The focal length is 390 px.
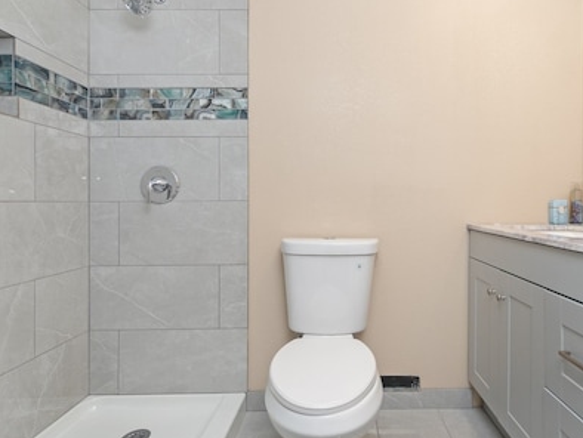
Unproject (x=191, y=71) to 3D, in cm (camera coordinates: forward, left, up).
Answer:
(180, 42, 66)

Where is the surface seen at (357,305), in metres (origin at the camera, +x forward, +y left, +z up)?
(1.57, -0.28, -0.36)

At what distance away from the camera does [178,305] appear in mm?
1845

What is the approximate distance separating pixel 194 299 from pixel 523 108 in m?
1.73

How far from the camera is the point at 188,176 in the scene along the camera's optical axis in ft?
5.98

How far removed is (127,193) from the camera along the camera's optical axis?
1.85m

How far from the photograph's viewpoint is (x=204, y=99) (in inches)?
70.8

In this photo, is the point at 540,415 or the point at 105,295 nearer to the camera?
the point at 540,415

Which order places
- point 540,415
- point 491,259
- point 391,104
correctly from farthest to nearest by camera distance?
point 391,104
point 491,259
point 540,415

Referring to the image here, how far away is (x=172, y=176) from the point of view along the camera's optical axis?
71.8 inches

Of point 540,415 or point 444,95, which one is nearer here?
point 540,415

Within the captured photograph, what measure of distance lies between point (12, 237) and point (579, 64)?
2.38 meters

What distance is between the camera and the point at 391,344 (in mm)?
1742

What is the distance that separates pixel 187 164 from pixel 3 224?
26.0 inches

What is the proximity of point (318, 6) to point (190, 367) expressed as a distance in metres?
1.73

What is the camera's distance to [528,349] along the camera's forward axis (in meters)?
1.15

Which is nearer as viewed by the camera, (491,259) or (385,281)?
(491,259)

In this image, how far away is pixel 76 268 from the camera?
71.0 inches

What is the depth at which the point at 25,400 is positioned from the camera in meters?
1.54

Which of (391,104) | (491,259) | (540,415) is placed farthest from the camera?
(391,104)

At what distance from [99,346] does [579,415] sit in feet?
6.07

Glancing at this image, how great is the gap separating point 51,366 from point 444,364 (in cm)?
162

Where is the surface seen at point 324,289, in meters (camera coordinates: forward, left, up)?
(1.58, -0.15, -0.29)
